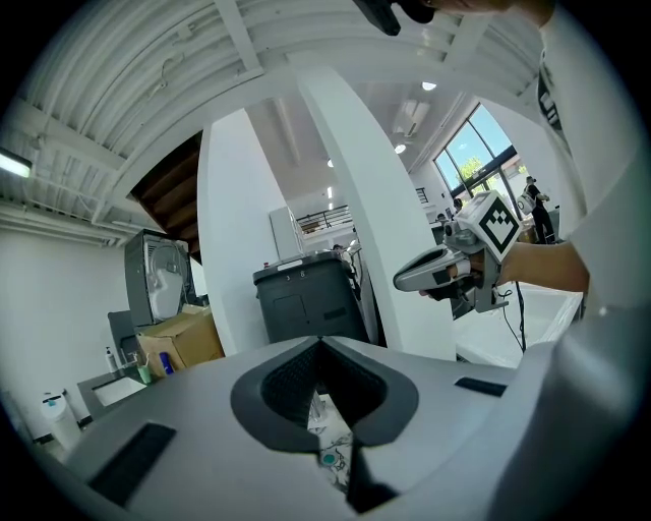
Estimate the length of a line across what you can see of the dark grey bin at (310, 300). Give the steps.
Physical span ~ 53.0 cm
Opposite edges: (262, 316), (355, 293)
Apparent span = sqrt((355 - 262)**2 + (316 - 293)**2) = 96 px
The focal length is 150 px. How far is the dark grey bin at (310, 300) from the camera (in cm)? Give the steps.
Distance = focal length * physical span / apparent span = 150 * 53.0 / 96 = 82.8 cm
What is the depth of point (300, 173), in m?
5.132
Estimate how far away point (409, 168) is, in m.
5.779
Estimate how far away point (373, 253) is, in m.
0.505
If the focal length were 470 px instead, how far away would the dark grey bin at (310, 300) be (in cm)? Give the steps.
Distance = focal length * physical span / apparent span = 470 * 53.0 / 96 = 259.5 cm
